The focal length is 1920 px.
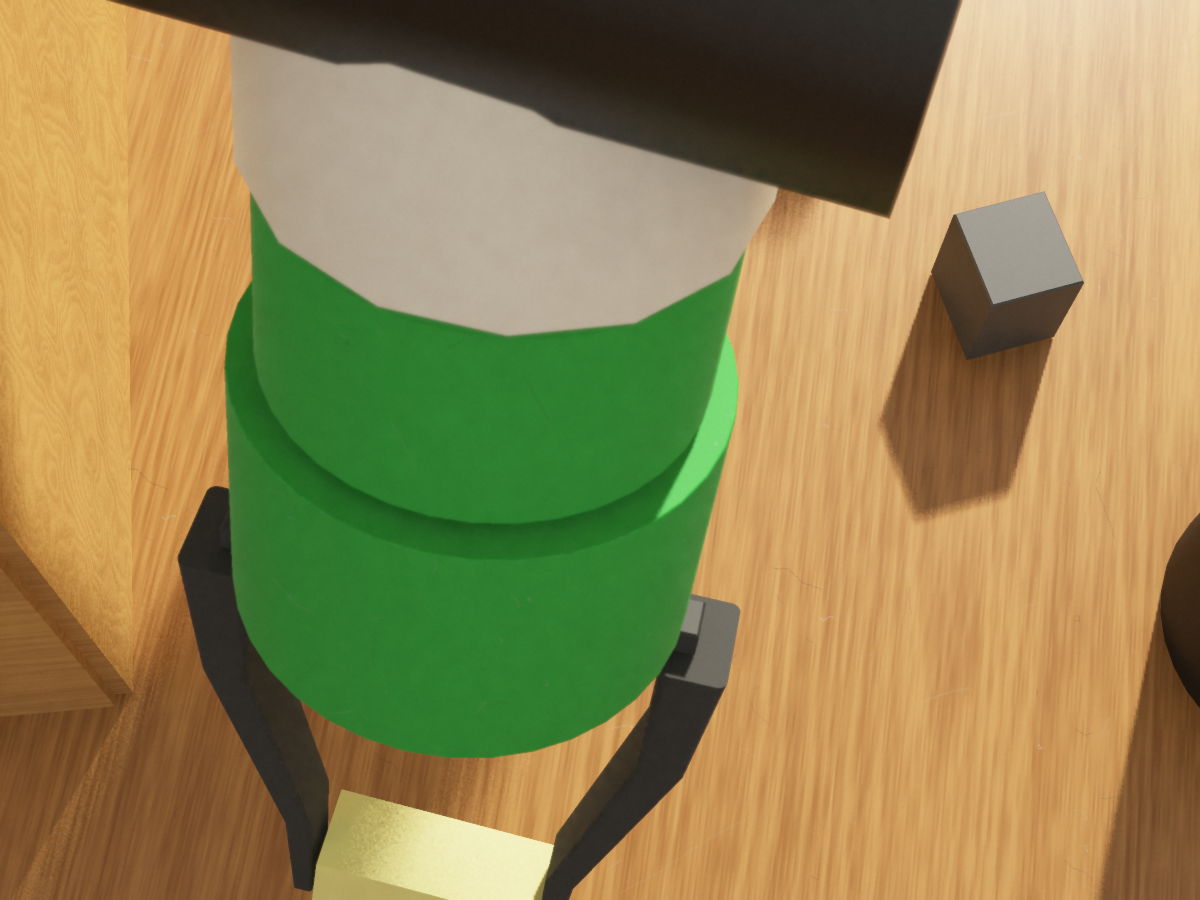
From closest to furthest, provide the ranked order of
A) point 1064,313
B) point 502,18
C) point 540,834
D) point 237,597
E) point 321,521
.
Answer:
1. point 502,18
2. point 321,521
3. point 237,597
4. point 540,834
5. point 1064,313

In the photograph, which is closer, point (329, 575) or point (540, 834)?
point (329, 575)

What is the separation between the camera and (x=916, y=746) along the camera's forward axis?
533mm

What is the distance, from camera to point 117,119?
1.921 ft

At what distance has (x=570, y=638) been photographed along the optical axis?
0.30 m

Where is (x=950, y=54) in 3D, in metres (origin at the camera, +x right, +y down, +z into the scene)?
(0.113, -0.127, 0.619)

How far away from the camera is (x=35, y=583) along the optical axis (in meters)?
0.44

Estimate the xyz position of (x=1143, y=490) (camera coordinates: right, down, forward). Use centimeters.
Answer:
(15.9, 1.2, 56.4)

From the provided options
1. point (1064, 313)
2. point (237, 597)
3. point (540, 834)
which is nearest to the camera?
point (237, 597)

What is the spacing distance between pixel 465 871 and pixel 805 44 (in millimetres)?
272

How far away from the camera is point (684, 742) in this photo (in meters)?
0.36

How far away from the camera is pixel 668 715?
1.155 ft

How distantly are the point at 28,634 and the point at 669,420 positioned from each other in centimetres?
24.2

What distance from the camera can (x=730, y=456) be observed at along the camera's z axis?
565mm

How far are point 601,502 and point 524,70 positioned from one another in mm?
91

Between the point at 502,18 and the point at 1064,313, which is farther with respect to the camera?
the point at 1064,313

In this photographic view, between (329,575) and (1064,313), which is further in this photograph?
(1064,313)

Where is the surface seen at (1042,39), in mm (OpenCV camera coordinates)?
(143, -133, 622)

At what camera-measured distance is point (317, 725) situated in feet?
1.74

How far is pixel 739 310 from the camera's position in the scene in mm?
583

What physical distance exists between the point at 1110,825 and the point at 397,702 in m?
0.28

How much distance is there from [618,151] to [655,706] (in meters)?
0.15

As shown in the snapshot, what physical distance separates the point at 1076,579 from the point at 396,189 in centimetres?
36.5
